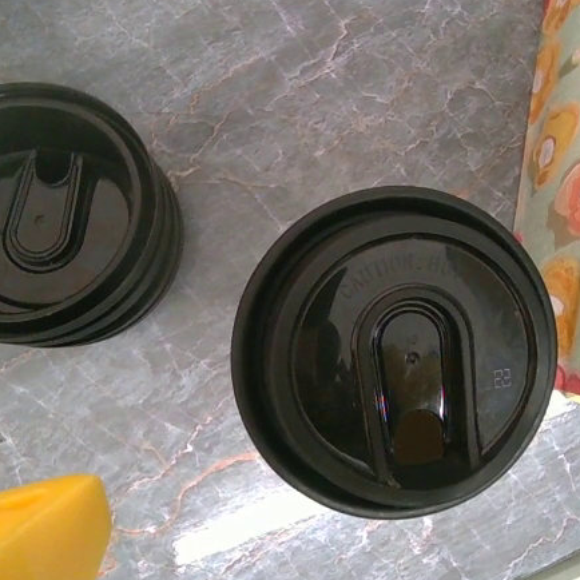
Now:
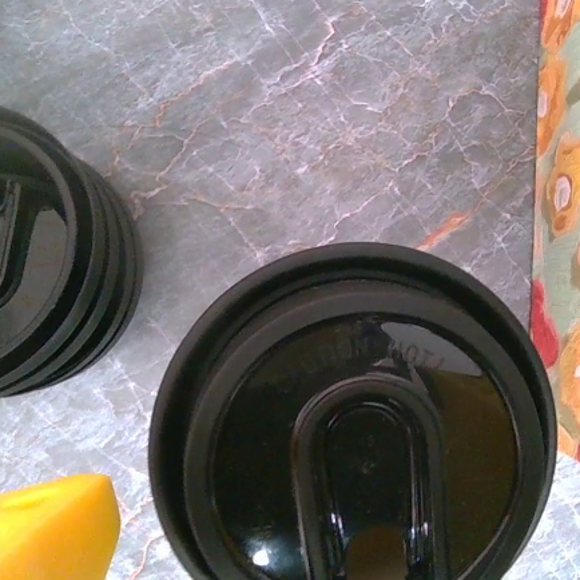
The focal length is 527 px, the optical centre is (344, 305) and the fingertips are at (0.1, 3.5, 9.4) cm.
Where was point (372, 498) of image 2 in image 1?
[415, 385]
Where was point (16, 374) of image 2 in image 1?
[78, 323]
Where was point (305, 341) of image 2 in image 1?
[362, 256]
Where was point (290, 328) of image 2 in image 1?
[351, 245]
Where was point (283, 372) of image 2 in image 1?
[346, 281]
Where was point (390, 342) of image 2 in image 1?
[427, 256]
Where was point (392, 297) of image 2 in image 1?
[426, 220]
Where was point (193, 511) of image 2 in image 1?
[277, 395]
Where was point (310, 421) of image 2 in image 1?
[368, 322]
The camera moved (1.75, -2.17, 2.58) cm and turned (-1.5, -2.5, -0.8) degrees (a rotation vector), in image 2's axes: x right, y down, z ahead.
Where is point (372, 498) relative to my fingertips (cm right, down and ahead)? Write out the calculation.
Match in image 1: (415, 385)
Lens distortion: small
Without the rotation = (415, 385) rotated by (1.5, 2.5, 0.8) degrees = (437, 373)
Disparity in y = 373 - 498 = -125 px
Pixels from centre = 373 - 305 = 68 px
Depth = (focal length * move down - pixels from centre * move ahead) / disparity = (527 * (-2.17) - 68 * 2.58) / (-125) = (-1143.59 - 175.44) / (-125) = -1319.03 / (-125) = 10.6 cm
Right of the camera = (x - centre x) * depth / focal length = (372 - 344) * 10.6 / 527 = 0.6 cm
Down from the camera = (y - centre y) * depth / focal length = (498 - 305) * 10.6 / 527 = 3.9 cm
From the fingertips = (right, down, depth) - fingertips = (0.6, 3.9, 10.6) - (0.1, 3.5, 9.4) = (0.5, 0.4, 1.2) cm
Between the fingers? maybe
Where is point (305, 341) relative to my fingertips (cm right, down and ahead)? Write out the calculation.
Match in image 1: (362, 256)
Lens distortion: small
Without the rotation = (362, 256) rotated by (1.5, 2.5, 0.8) degrees = (386, 242)
Disparity in y = 242 - 341 = -99 px
Pixels from centre = 242 - 305 = -63 px
Depth = (focal length * move down - pixels from centre * move ahead) / disparity = (527 * (-2.17) - (-63) * 2.58) / (-99) = (-1143.59 - (-162.54)) / (-99) = -981.05 / (-99) = 9.9 cm
Right of the camera = (x - centre x) * depth / focal length = (305 - 344) * 9.9 / 527 = -0.7 cm
Down from the camera = (y - centre y) * depth / focal length = (341 - 305) * 9.9 / 527 = 0.7 cm
From the fingertips = (right, down, depth) - fingertips = (-0.7, 0.7, 9.9) - (0.1, 3.5, 9.4) = (-0.8, -2.8, 0.5) cm
Between the fingers? no
